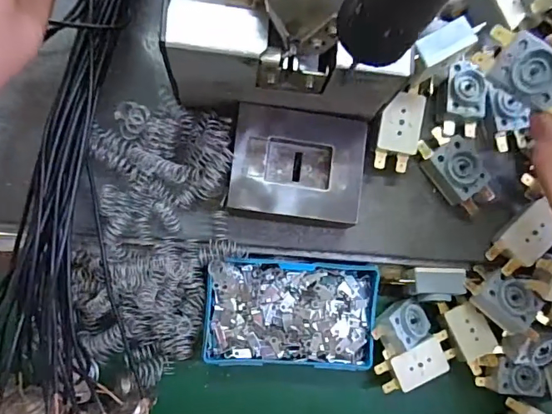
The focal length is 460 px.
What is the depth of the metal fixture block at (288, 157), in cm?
29.3
